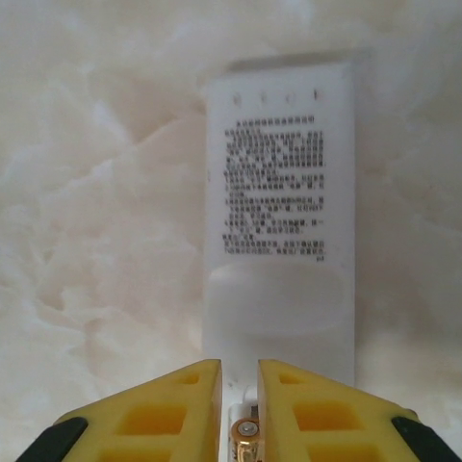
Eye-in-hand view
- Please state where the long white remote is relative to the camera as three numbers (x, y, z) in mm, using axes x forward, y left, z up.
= 115, -13, -12
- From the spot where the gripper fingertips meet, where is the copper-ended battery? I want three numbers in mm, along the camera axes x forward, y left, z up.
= 14, -1, -22
